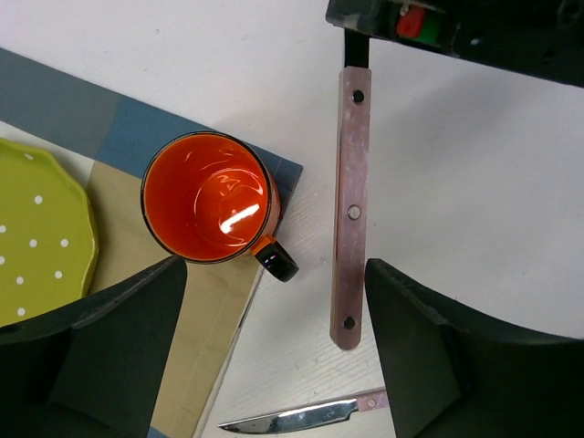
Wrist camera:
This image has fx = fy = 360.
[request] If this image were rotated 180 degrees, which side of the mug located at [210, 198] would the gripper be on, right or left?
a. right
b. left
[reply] b
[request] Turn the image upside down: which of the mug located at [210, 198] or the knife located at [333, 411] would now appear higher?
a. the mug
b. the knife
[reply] b
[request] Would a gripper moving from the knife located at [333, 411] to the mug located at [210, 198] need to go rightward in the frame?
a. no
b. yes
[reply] a
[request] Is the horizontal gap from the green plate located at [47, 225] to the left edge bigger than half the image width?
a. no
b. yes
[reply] a
